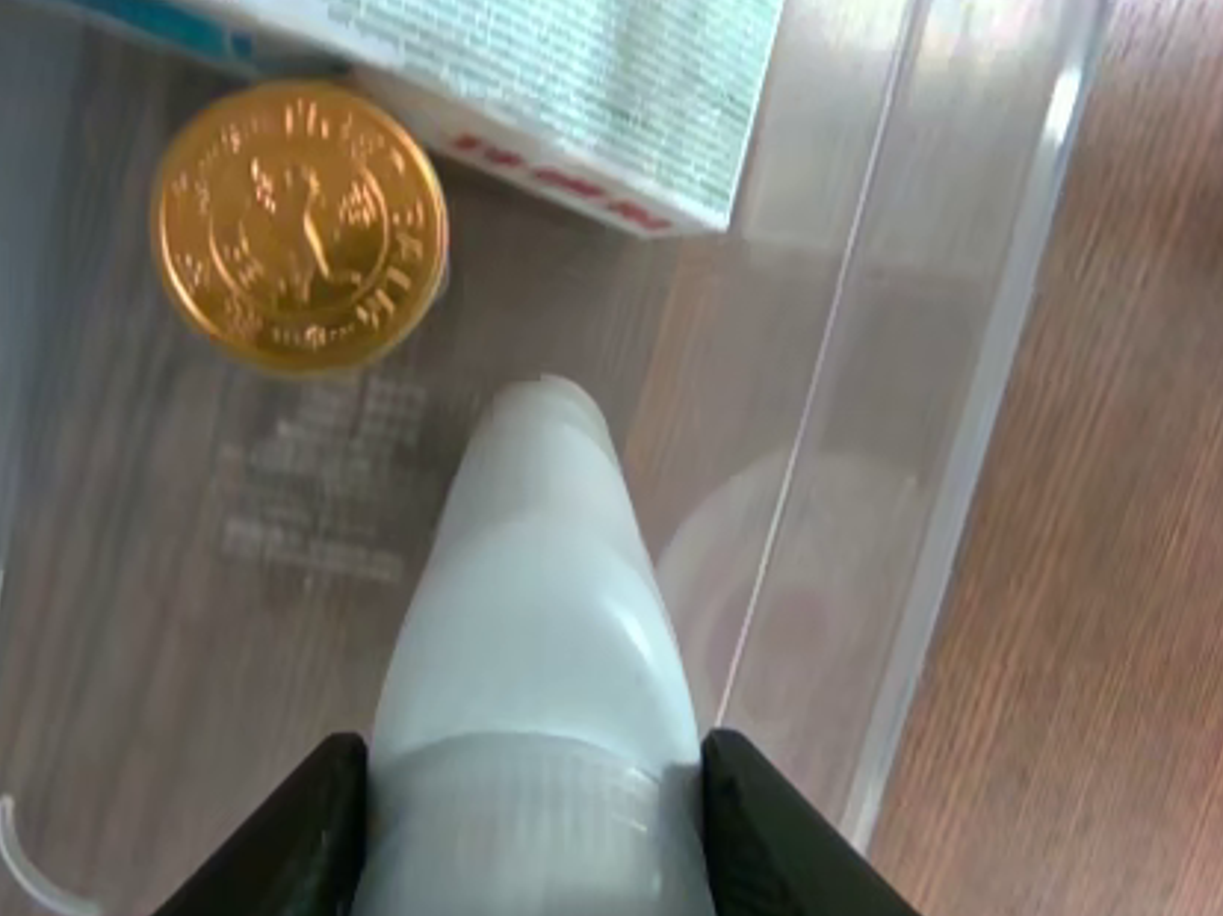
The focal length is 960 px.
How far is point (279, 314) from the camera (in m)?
0.129
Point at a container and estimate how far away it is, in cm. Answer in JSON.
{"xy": [940, 353], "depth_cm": 20.3}
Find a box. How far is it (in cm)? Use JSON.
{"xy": [485, 13], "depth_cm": 13.0}
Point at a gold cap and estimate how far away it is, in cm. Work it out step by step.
Location: (299, 226)
Opposite edges: (263, 84), (334, 371)
Size in pixels = √((334 − 263)² + (371 − 84)²) = 296 px
Actual size ≈ 3.8 cm
Distance = focal length × actual size ÷ size in pixels = 960 × 3.8 ÷ 296 = 12.3 cm
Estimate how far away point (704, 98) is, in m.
0.156
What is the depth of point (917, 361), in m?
0.202
